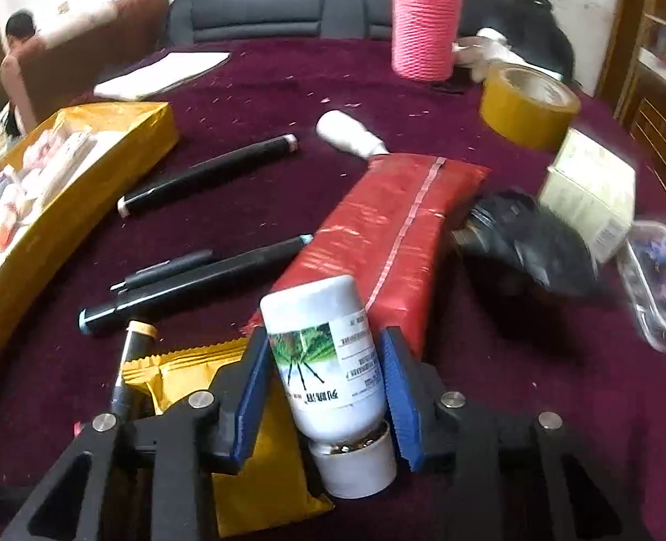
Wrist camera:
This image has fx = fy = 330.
What's the z-distance of the gold tray @ <50, 233> from the camera (inches)? Use a full sentence. Seen from the camera, the gold tray @ <50, 233> lies at a depth of 6.5 inches.
From this vantage point, how far off is the spot at <490, 346> (inches)? Use a full sentence. Relative to the camera, the spot at <490, 346> sits at a depth of 5.9 inches.
Looking at this photo, is the spot at <378, 535> or the red packet @ <396, 244> farther from where the picture was taken? Use a full sentence. Comparing the spot at <378, 535> with the red packet @ <396, 244>, the object at greater depth is the red packet @ <396, 244>.
Estimate the true distance between the white bottle @ <328, 358> and the yellow sachet @ <261, 466>. (in inches) Use a full sentence. The estimated distance from the yellow sachet @ <261, 466> to the white bottle @ <328, 358> is 1.9 inches.
Estimate the distance from the camera to the spot at <189, 356>. (in inches) Use a full sentence. The range from the camera to the spot at <189, 356> is 4.2 inches.
